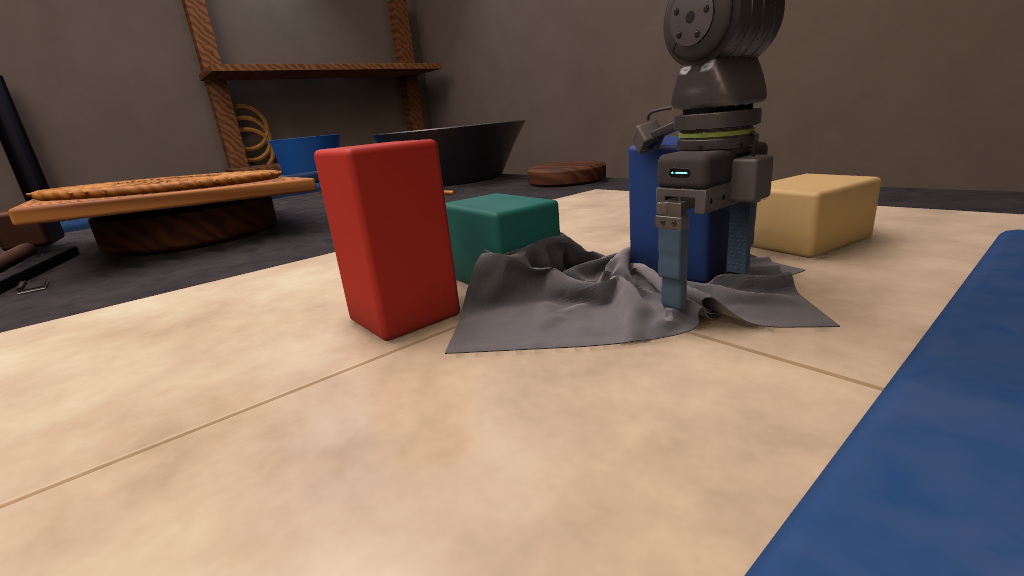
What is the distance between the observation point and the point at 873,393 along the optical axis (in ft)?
1.018

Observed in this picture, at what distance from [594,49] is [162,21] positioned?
2.447m

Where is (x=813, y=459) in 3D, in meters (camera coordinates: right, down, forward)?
(0.165, 0.094, 0.260)

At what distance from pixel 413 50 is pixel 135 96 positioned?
6.070 feet

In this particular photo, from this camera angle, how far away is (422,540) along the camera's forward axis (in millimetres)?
232

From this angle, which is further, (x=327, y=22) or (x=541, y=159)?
(x=327, y=22)

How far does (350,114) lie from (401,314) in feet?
11.304

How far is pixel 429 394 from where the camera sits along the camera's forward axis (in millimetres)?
359

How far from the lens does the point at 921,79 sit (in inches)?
61.97

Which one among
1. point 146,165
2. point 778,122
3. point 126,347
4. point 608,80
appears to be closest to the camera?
point 126,347

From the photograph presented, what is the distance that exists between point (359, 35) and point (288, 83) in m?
0.640

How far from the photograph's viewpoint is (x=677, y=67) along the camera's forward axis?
86.32 inches

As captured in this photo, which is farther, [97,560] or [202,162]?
[202,162]

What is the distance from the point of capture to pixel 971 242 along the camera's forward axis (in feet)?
1.883

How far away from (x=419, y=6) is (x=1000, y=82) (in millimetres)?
3401

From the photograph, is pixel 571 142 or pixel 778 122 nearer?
pixel 778 122

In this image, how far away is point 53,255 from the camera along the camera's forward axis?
96.0 centimetres

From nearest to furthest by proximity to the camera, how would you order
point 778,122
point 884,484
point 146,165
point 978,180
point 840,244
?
point 884,484
point 840,244
point 978,180
point 778,122
point 146,165

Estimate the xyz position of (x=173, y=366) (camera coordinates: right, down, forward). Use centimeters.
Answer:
(-32.0, 7.4, 44.8)

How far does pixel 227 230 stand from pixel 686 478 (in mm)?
1064

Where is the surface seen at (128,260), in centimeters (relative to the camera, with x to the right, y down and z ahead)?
(-77.2, -5.5, 95.2)

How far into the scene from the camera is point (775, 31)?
1.237 ft

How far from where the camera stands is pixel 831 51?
1.737 metres
